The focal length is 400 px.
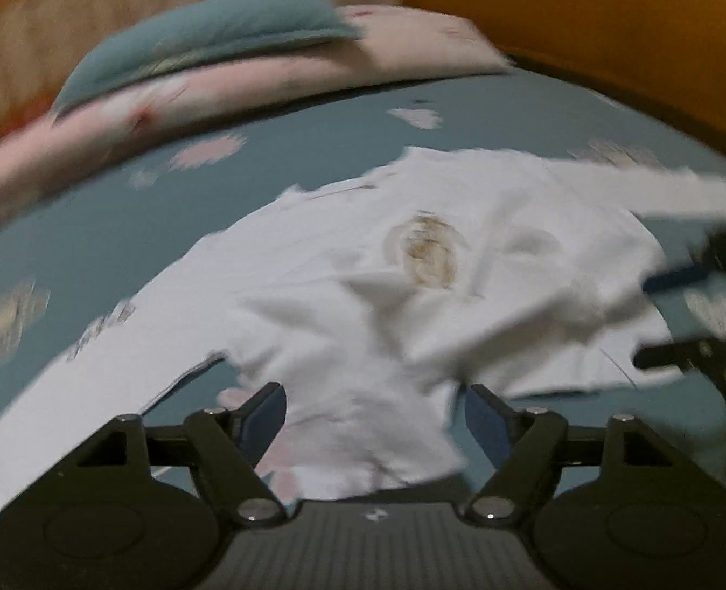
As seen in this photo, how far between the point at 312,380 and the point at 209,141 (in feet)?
2.24

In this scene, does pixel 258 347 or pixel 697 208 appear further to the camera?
pixel 697 208

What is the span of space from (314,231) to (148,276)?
7.86 inches

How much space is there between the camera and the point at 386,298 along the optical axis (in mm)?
247

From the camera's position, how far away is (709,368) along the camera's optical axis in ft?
0.47

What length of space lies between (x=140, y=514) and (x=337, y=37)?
0.90 metres

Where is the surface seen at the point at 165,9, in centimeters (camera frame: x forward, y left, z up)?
(159.7, 110.4, 156.6)

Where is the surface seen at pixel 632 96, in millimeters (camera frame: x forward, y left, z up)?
(695, -620, 464)

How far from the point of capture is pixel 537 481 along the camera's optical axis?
66 mm

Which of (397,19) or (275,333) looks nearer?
(275,333)

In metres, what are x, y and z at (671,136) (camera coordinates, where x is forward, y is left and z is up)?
(0.586, -0.617, 0.322)

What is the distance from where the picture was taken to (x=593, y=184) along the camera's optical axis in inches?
17.87

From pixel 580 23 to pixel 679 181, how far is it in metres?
0.59

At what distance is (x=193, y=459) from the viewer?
89 mm

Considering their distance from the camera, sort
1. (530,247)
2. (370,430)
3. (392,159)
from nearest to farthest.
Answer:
1. (370,430)
2. (530,247)
3. (392,159)

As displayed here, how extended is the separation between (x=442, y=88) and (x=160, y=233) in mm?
685

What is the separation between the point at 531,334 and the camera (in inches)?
10.24

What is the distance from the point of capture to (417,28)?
0.85m

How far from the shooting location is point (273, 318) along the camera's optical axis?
226mm

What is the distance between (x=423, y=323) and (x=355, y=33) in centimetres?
74.0

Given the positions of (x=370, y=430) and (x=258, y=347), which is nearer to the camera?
(x=370, y=430)

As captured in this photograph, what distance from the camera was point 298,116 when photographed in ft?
2.51

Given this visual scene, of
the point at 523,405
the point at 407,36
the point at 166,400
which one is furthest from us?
the point at 407,36
